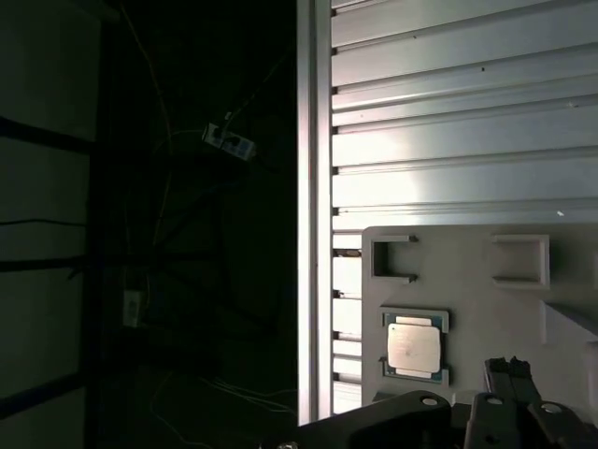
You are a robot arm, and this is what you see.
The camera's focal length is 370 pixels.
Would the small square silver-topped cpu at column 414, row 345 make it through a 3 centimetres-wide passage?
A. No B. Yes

A. No

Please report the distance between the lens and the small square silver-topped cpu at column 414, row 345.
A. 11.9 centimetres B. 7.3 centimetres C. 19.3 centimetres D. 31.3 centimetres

D. 31.3 centimetres

